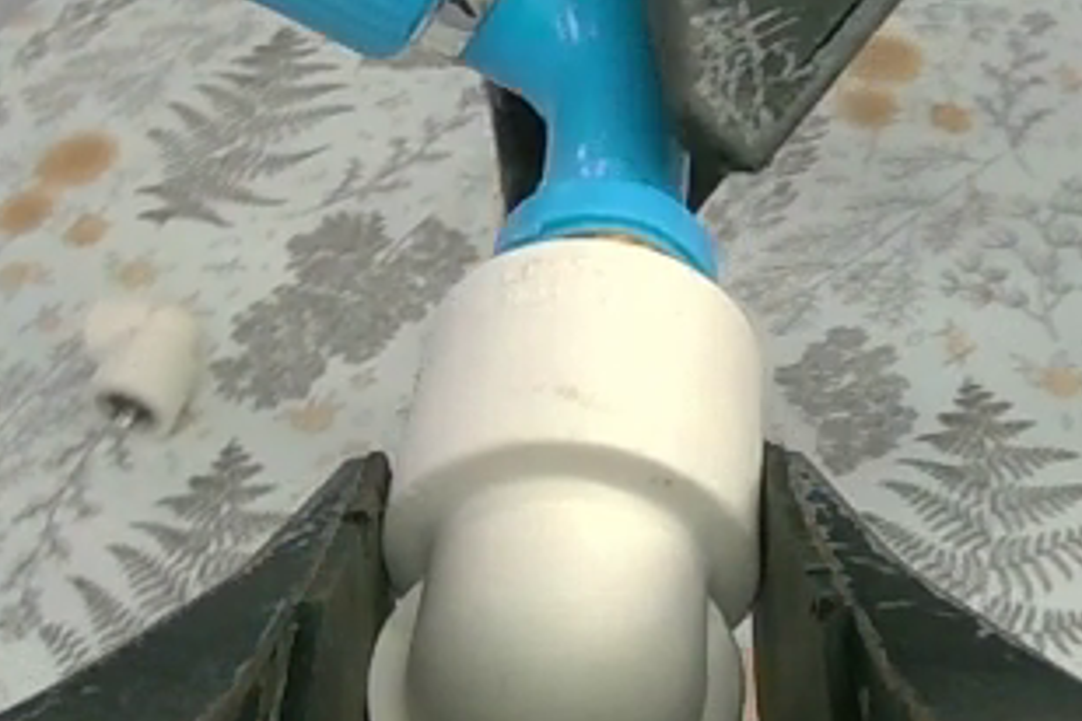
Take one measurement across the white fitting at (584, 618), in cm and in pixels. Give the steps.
Actual span: about 3.0 cm
Opposite edges: (403, 601), (731, 633)
Span in pixels = sqrt((731 - 403)^2 + (633 - 601)^2) = 330 px
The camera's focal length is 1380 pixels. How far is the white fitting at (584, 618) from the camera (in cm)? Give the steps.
Depth = focal length * actual span / span in pixels = 1380 * 3.0 / 330 = 12.5 cm
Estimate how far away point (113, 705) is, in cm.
8.4
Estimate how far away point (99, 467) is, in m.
0.556
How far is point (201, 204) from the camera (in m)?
0.659
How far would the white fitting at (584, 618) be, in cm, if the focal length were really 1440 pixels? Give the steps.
Depth = focal length * actual span / span in pixels = 1440 * 3.0 / 330 = 13.1 cm
